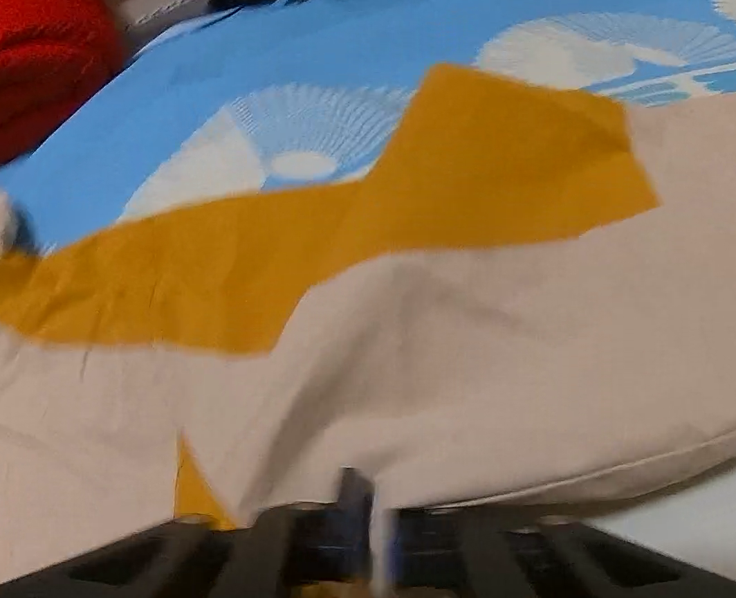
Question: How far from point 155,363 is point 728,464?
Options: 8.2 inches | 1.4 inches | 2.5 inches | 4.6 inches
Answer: 8.2 inches

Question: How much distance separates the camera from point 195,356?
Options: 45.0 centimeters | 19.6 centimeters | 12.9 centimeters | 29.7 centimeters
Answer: 19.6 centimeters

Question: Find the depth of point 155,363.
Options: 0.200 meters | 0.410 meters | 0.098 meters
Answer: 0.200 meters

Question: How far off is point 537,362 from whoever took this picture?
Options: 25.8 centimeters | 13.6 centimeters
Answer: 13.6 centimeters

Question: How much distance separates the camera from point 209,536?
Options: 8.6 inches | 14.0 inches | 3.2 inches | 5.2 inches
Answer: 3.2 inches

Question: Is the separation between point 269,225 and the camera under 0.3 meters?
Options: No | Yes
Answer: Yes

